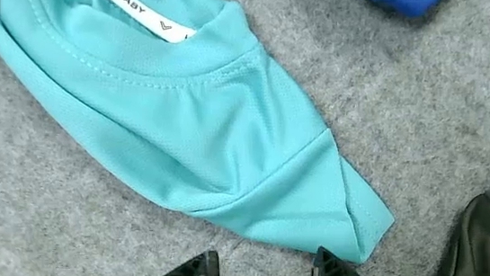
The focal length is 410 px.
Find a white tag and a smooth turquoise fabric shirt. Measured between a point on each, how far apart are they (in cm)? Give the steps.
White tag: pixel (173, 32), depth ≈ 18.6 cm
Smooth turquoise fabric shirt: pixel (197, 120), depth ≈ 17.9 cm
Offset across the image ≈ 4.3 cm
Depth offset = 18.6 - 17.9 = 0.7 cm
Straight-line distance = √(offset across the image² + depth offset²) = √(4.3² + 0.7²) = 4.4 cm
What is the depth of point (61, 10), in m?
0.17
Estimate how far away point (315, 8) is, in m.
0.20
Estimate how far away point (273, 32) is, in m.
0.20
